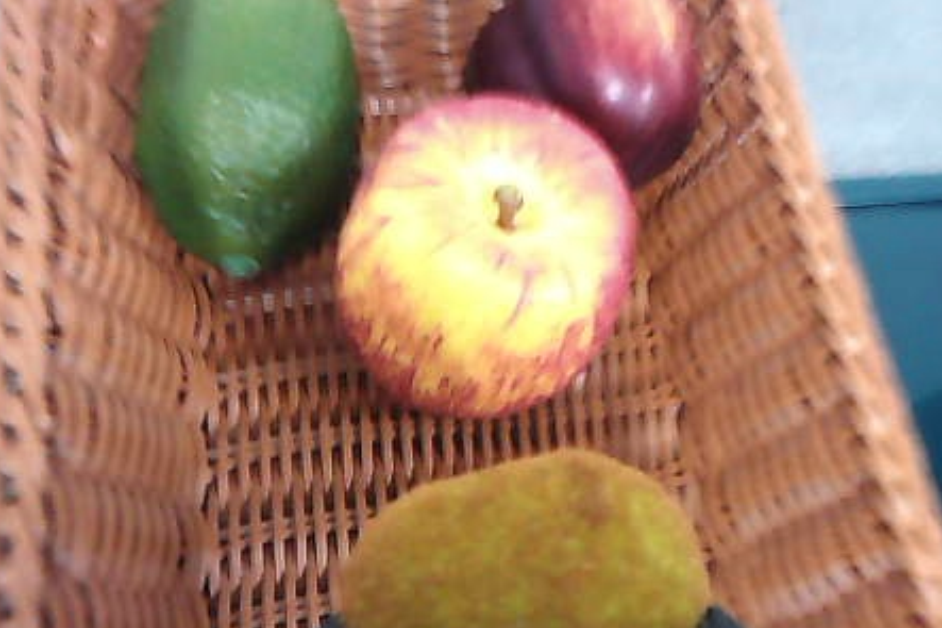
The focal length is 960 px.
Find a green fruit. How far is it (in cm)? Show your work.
Position in the image: (245, 103)
Opposite edges: (140, 107), (358, 122)
Size in pixels = sqrt((358 - 140)**2 + (122 - 107)**2) = 219 px
True size ~ 5.3 cm
Distance from the camera = focal length * true size / size in pixels = 960 * 5.3 / 219 = 23.2 cm
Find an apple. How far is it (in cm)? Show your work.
Position in the image: (488, 252)
Opposite edges: (449, 412), (521, 99)
Size in pixels = sqrt((521 - 449)**2 + (412 - 99)**2) = 321 px
True size ~ 7.5 cm
Distance from the camera = focal length * true size / size in pixels = 960 * 7.5 / 321 = 22.4 cm
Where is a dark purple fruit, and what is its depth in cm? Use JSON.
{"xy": [609, 45], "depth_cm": 24.0}
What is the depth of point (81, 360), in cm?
21.0
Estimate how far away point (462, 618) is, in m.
0.11
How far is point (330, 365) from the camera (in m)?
0.26
